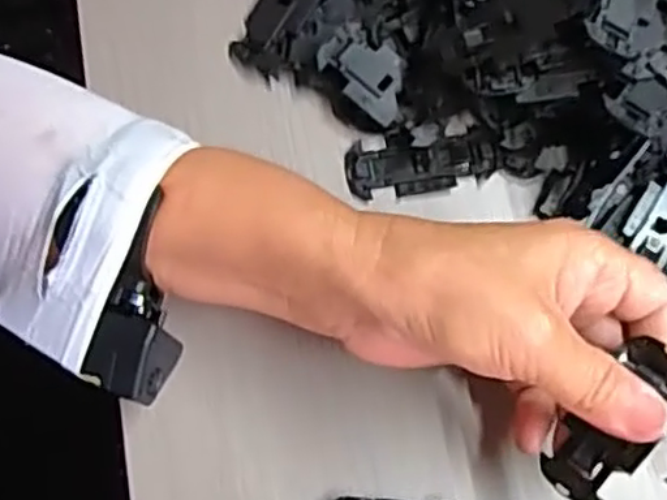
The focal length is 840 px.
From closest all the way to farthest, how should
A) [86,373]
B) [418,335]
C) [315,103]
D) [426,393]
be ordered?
[418,335], [86,373], [426,393], [315,103]

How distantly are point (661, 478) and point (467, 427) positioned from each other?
0.083 metres

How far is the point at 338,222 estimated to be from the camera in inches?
11.66

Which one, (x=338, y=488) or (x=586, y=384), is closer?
(x=586, y=384)

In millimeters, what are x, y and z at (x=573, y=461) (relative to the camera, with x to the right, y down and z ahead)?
(88, 78, 314)

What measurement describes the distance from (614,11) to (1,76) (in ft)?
0.805

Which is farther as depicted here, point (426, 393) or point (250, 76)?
point (250, 76)

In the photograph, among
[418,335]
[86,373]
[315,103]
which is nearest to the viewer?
[418,335]

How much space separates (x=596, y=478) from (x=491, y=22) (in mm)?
184

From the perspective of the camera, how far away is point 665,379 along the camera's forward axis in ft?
0.992

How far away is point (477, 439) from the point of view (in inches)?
13.79

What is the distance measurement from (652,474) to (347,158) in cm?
18.7

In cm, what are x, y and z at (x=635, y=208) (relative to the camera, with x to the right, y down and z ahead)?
(13.0, -1.8, 36.9)

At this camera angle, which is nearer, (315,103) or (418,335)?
(418,335)

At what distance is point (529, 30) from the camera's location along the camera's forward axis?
1.136 ft

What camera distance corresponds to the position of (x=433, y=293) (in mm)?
280

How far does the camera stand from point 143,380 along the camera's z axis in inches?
12.48

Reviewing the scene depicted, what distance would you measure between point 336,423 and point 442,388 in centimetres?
4.7

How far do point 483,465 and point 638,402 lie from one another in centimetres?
7.7

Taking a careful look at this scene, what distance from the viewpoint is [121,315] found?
0.318 metres

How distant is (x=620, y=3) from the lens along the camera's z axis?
1.120 ft

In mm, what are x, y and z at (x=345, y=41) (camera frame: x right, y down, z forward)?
(5, -93, 377)

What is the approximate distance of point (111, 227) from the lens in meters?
0.299
